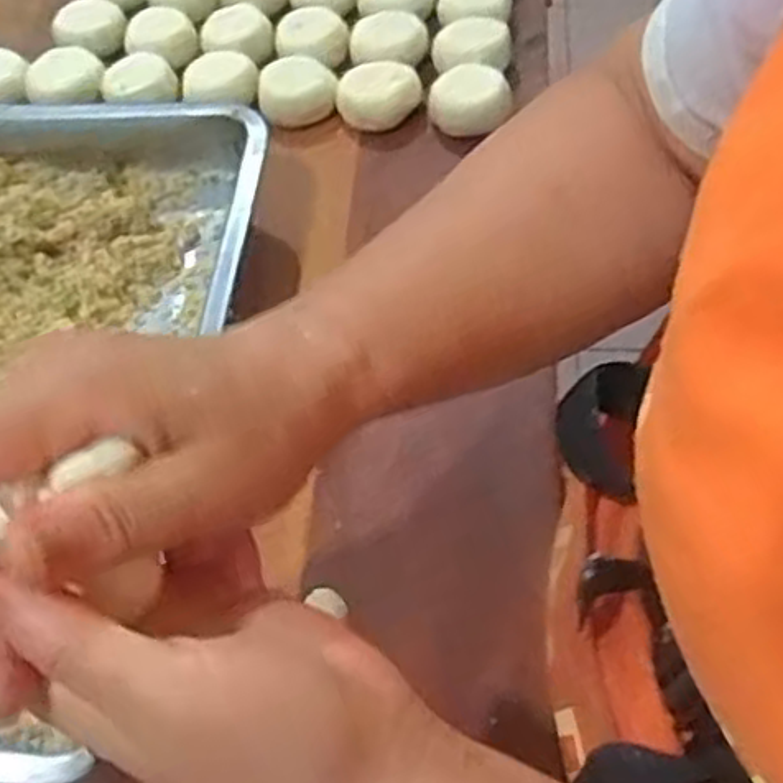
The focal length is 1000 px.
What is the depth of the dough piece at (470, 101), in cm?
62.8
